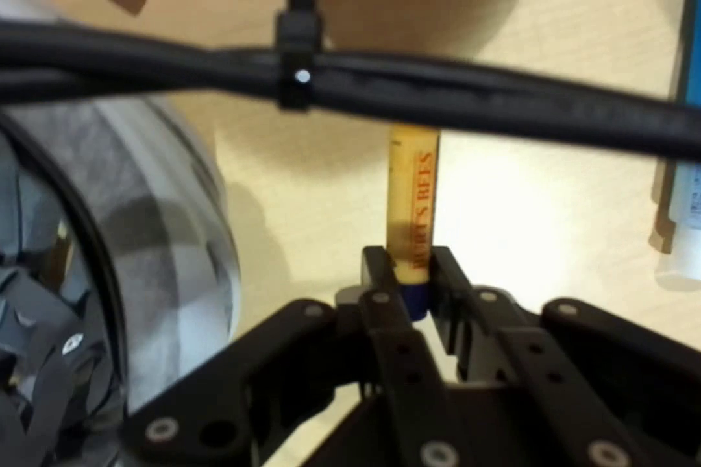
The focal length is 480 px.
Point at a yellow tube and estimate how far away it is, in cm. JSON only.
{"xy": [412, 189], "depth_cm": 15.1}
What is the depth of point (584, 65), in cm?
22.0
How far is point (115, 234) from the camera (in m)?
0.126
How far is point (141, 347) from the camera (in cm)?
13.9
